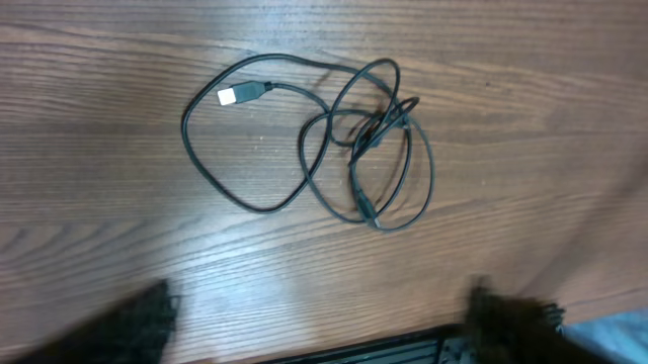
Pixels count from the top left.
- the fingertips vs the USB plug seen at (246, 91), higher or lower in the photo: Lower.
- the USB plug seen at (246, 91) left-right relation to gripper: Left.
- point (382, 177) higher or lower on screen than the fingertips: Higher.
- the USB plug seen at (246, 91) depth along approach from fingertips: 22.2 centimetres.
